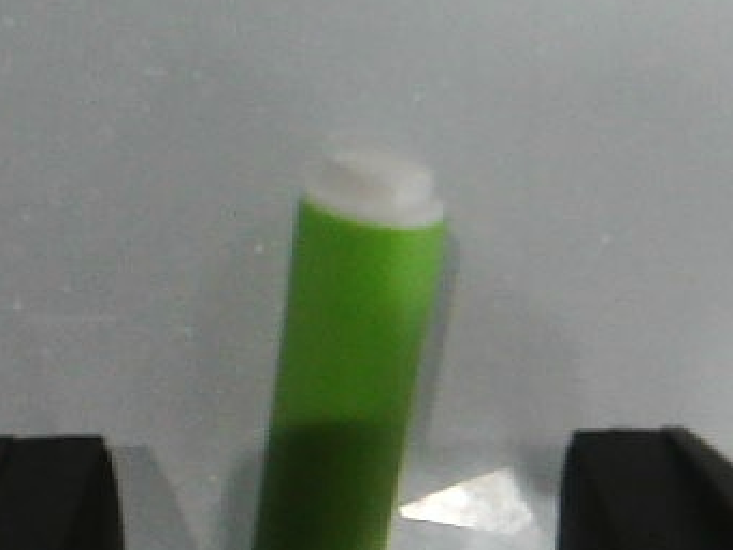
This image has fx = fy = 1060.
Prompt: Identify whichever of point [405, 220] and point [512, 443] lies farther from the camera.
Response: point [512, 443]

Prompt: Identify whichever of point [430, 224] and point [538, 450] lies farther from the camera.
Response: point [538, 450]

Prompt: Please tell me the depth of point [284, 306] as seen from the camera. Give it in centimetres.
Response: 11.6cm

Prompt: What's the range from the camera to point [263, 237]? Give it in centimetres.
Response: 12.3cm

Prompt: Point [557, 205] — depth? Give it in centimetres.
Response: 12.4cm

Prompt: How far apart are point [430, 224] and point [284, 306] in real space, point to point? Give it in centimetres.
Response: 1.9cm

